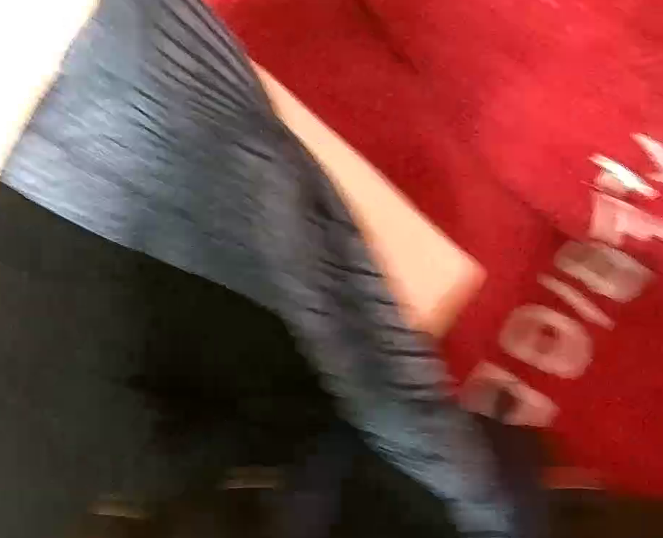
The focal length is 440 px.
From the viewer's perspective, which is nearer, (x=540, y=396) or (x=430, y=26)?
(x=430, y=26)

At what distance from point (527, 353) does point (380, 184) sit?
0.11 meters

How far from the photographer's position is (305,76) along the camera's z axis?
0.503 feet

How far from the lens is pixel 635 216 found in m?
0.17

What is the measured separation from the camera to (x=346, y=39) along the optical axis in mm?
157

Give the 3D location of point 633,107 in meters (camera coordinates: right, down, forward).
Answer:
(0.107, -0.061, 0.126)

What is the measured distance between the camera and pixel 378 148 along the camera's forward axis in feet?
0.53

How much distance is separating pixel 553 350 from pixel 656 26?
0.15 metres

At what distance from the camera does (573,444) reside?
0.17 metres

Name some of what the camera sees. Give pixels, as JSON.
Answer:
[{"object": "pants", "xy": [180, 148]}]

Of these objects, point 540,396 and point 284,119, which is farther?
point 540,396

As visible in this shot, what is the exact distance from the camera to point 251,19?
149 mm

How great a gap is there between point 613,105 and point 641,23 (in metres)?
0.04

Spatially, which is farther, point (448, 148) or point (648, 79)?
point (448, 148)

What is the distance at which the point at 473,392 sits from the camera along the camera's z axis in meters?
0.18

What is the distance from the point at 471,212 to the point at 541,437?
4.21 inches

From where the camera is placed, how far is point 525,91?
0.480 feet

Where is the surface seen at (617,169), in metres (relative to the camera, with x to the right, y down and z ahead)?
(0.120, -0.044, 0.158)
